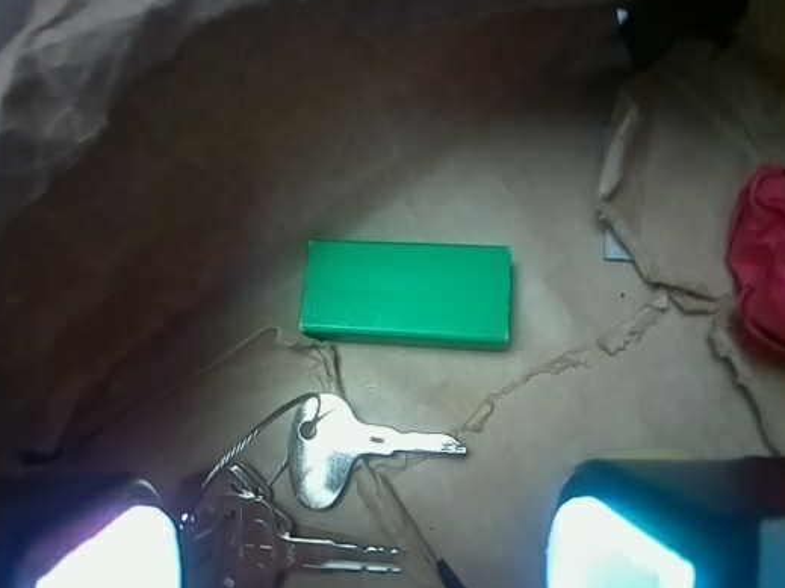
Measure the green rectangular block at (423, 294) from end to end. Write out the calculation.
True size: about 6.0 cm
Opposite edges: (304, 290), (509, 298)
Size in the image = sqrt((509 - 304)^2 + (298 - 290)^2) = 205 px
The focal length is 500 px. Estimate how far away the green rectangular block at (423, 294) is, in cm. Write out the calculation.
Depth = focal length * true size / size in the image = 500 * 6.0 / 205 = 14.6 cm
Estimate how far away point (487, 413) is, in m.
0.146
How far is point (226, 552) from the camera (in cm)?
14.6
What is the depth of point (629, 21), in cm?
14.6
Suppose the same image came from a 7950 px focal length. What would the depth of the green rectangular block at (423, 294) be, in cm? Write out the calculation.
Depth = focal length * true size / size in the image = 7950 * 6.0 / 205 = 232.7 cm
